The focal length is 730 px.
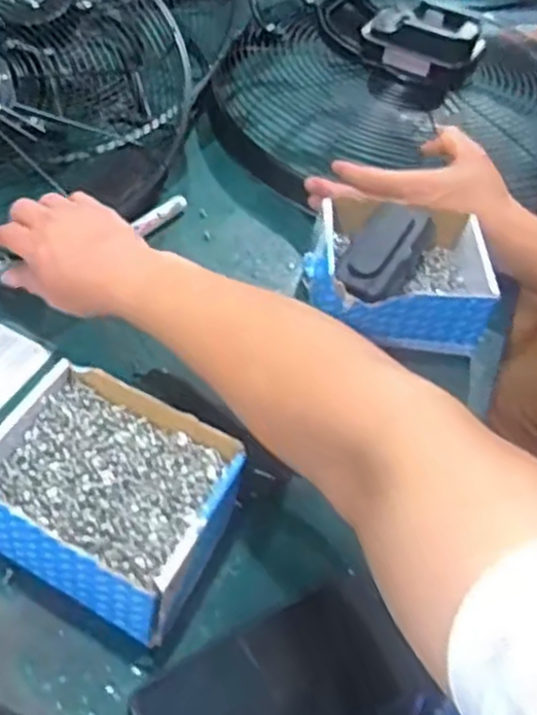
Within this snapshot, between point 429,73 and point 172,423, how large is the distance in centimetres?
52.7

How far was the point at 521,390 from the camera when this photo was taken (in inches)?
36.51

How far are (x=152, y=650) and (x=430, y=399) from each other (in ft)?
0.708

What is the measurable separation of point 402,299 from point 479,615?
0.327m

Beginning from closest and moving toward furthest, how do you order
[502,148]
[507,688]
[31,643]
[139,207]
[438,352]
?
1. [507,688]
2. [31,643]
3. [438,352]
4. [139,207]
5. [502,148]

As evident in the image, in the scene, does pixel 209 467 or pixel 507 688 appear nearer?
pixel 507 688

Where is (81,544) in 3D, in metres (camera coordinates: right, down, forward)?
(-0.103, 0.100, 0.400)

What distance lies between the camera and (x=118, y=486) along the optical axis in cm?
44.0

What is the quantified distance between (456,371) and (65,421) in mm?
335

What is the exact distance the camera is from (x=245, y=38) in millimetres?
849

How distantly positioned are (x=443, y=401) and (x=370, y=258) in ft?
0.825

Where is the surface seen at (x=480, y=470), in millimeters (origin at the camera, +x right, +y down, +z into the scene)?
(89, 46, 334)

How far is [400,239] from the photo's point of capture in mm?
603

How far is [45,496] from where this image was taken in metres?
0.423

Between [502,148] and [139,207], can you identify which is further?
[502,148]

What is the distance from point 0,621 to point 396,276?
38.7 centimetres

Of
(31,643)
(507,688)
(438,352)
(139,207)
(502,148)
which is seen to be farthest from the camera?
(502,148)

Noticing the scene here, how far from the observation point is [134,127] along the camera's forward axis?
26.90 inches

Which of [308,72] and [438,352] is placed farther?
[308,72]

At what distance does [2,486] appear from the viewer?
41.9cm

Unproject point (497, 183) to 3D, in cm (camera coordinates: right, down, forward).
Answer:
(20.3, -16.0, 67.0)

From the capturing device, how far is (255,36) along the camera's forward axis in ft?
2.775

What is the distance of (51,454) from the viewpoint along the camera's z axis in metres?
0.444
